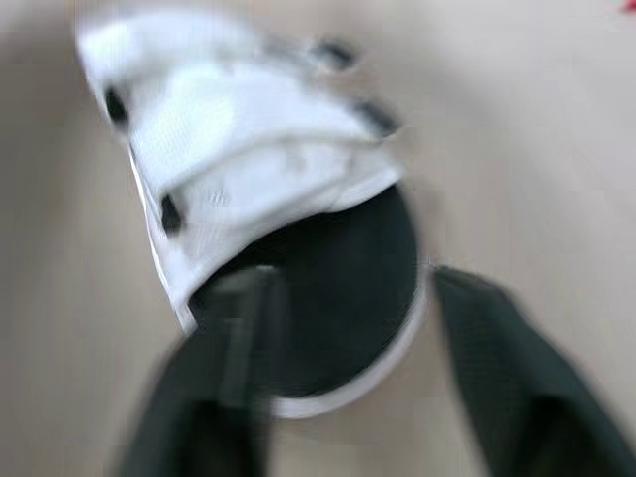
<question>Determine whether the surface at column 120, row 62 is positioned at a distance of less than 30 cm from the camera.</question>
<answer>yes</answer>
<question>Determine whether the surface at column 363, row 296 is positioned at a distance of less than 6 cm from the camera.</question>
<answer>no</answer>
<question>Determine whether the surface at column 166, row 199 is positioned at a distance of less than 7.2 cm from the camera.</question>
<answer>no</answer>
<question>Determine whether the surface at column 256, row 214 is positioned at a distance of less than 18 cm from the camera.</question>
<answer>yes</answer>
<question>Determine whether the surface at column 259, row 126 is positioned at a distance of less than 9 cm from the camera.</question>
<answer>no</answer>
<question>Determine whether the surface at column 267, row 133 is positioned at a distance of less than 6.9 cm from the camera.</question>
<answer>no</answer>
